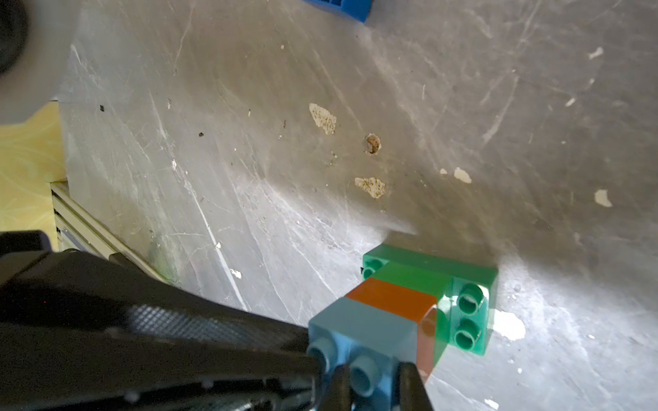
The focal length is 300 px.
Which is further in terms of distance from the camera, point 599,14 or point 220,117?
point 220,117

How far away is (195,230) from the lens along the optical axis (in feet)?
0.850

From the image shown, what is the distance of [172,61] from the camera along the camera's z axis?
0.761ft

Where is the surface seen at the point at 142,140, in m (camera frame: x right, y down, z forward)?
(-0.153, -0.051, 0.279)

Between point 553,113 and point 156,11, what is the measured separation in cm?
25.7

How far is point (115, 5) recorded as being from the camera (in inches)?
10.31

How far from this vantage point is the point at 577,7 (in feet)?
0.297

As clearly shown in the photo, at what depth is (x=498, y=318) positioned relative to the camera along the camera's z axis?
125 mm

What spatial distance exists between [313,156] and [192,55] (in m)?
0.115

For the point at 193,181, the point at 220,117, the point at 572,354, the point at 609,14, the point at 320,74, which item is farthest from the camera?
the point at 193,181

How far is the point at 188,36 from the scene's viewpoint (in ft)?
0.709

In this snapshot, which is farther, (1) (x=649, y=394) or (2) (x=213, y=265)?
(2) (x=213, y=265)

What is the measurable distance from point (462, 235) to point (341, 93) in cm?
8.6

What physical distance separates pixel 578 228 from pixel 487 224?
32 millimetres

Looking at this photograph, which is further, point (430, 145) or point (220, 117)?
point (220, 117)

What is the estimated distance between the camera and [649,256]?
0.294ft

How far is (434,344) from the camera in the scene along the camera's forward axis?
11.4cm

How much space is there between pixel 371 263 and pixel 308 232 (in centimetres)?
5.1

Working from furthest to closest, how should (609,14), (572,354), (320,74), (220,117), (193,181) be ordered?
(193,181) > (220,117) > (320,74) > (572,354) > (609,14)

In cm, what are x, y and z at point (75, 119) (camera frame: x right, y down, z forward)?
(-25.9, -8.3, 35.6)

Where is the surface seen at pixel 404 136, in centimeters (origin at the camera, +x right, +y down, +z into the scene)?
(3.5, -2.9, 13.6)

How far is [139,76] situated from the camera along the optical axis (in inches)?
10.35

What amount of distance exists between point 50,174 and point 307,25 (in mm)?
525
